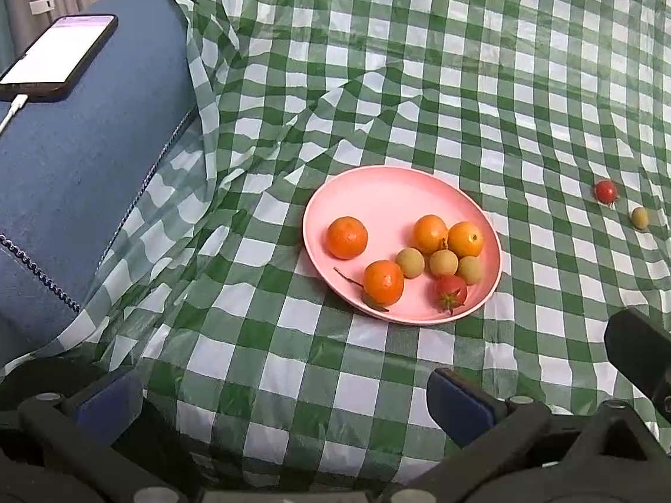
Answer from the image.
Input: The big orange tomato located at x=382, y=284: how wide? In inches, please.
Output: ~1.4 inches
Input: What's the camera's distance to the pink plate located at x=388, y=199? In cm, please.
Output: ~45.2 centimetres
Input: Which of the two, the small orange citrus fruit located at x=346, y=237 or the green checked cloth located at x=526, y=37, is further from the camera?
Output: the green checked cloth
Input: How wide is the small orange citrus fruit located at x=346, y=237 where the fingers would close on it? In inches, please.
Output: ~1.5 inches
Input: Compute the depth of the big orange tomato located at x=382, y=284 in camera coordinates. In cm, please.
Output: ~35.7 centimetres
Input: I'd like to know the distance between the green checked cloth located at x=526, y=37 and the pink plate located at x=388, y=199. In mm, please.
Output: ~422 millimetres
